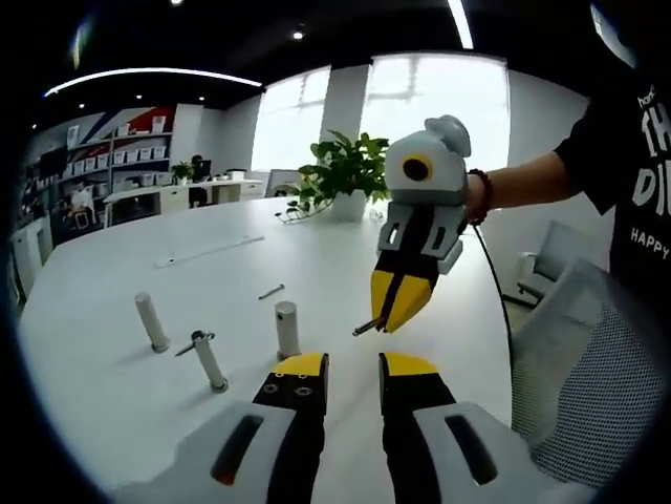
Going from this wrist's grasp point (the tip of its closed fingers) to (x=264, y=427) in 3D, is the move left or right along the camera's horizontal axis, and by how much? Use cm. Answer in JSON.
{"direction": "left", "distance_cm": 2.8}

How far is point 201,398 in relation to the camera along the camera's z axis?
0.441ft

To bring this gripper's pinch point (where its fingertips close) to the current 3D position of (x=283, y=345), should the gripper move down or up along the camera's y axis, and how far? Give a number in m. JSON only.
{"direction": "down", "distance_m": 0.027}

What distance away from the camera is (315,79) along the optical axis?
8.941ft

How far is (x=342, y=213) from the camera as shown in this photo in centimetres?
86.6

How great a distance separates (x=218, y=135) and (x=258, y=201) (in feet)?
15.464

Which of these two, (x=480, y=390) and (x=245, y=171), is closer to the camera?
(x=480, y=390)

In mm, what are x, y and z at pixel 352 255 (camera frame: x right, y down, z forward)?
(8, -2, 513)

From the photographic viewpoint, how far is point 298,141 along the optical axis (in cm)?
313.1

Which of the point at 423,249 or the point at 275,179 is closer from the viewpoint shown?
the point at 423,249

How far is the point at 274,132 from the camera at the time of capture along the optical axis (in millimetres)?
3366

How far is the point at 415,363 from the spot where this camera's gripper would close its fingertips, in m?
0.038

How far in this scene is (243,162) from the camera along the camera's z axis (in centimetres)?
389.1

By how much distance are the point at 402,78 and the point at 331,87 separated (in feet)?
3.354

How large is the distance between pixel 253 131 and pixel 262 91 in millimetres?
896

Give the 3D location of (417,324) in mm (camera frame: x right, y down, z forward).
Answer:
(95, 95, 290)

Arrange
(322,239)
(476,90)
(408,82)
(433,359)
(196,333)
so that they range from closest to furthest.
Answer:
(196,333)
(433,359)
(322,239)
(476,90)
(408,82)

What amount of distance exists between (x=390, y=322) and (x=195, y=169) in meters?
3.753

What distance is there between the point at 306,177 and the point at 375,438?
0.818m

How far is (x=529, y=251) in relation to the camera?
1.765 m

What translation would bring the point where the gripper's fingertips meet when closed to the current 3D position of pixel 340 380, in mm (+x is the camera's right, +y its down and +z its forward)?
(-12, 61, 76)

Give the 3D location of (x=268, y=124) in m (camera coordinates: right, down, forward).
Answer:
(-1.484, -2.435, 3.394)

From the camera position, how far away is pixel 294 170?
6.886 feet

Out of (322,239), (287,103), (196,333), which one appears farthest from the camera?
(287,103)

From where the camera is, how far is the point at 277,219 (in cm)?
76.1

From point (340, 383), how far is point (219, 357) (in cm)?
12.8

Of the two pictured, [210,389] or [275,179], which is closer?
[210,389]
